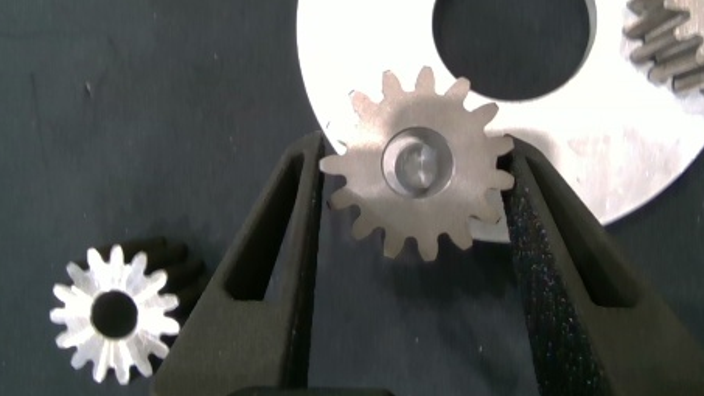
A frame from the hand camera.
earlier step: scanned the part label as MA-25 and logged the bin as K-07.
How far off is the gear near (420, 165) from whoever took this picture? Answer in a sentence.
The scene depth at the gear near (420, 165) is 109 millimeters.
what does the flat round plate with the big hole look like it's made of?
shiny silvery metal
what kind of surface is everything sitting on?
it's a dark, nearly black flat surface with a few small specks on it.
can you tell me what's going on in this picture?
two dark gripper fingers are holding a toothed gear above a dark surface, with another gear at the lower left, a shiny ring-shaped plate behind, and part of another toothed piece at the top right.
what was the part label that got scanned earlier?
the part label was scanned as MA-25.
